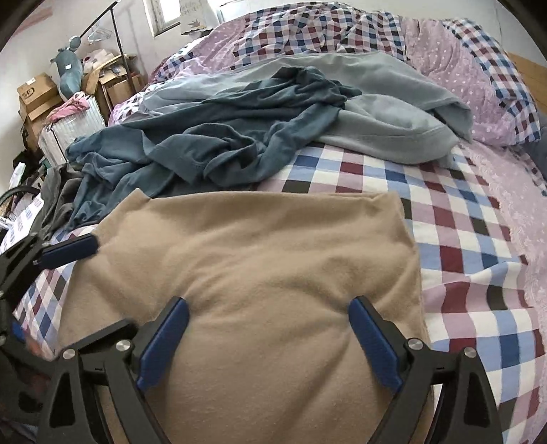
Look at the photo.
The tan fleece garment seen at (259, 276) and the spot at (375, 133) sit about 22.2 cm from each other.
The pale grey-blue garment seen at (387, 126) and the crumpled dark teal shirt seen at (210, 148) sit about 20.1 cm from each other.
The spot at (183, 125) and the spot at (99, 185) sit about 16.4 cm from each other.
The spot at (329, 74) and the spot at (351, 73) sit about 5.4 cm from each other.
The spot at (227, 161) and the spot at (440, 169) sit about 25.8 cm from each other.
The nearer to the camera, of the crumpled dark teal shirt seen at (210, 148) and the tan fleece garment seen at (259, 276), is the tan fleece garment.
